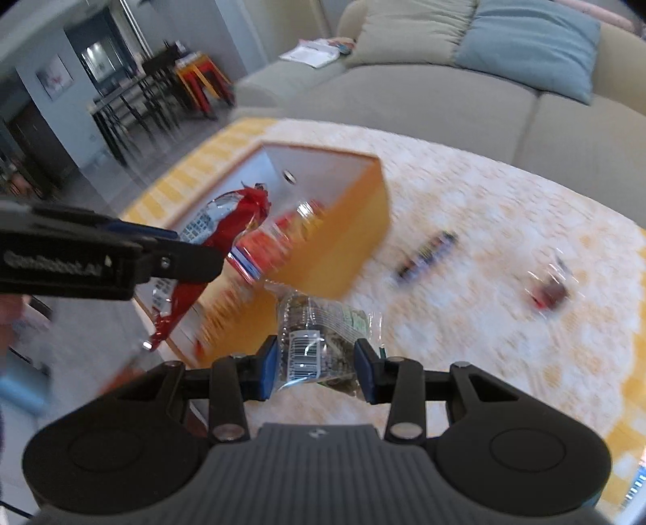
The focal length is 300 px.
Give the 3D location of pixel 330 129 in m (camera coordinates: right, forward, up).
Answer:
(0.024, 0.629, 0.322)

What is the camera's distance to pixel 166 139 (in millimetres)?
2463

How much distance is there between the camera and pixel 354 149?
550 mm

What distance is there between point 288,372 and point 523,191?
440mm

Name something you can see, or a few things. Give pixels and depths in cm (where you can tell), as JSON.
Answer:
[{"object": "counter", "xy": [485, 343], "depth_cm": 27.1}, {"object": "clear snack bag", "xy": [318, 339]}]

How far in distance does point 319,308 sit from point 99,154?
494.5 centimetres

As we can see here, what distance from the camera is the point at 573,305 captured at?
0.254m

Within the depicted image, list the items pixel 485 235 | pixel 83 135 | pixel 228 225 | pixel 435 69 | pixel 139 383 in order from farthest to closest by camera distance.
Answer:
pixel 83 135 → pixel 435 69 → pixel 485 235 → pixel 228 225 → pixel 139 383

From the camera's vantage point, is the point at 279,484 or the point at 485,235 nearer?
the point at 279,484

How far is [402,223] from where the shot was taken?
1.312 feet

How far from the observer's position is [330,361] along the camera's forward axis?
0.419 feet

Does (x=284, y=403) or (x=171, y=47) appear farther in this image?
(x=171, y=47)

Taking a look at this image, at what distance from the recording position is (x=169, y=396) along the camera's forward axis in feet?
0.218

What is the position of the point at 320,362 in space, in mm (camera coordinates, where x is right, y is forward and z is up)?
(0, 126, -38)

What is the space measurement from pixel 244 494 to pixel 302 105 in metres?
0.935

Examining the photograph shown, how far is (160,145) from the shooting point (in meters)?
2.413

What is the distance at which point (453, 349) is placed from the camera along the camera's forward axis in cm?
28.0

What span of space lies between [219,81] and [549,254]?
2.805m
